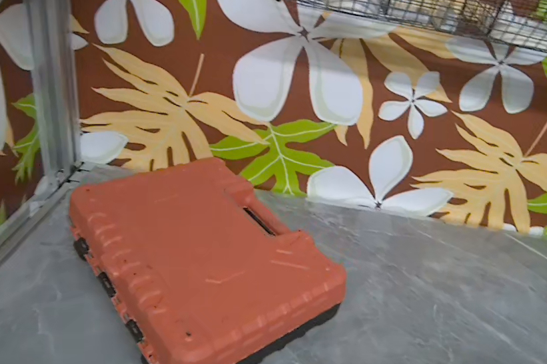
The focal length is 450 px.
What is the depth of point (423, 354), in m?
0.462
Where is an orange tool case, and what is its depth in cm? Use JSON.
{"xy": [213, 280], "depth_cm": 41.6}
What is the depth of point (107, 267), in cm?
41.0
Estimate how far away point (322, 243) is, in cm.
58.8
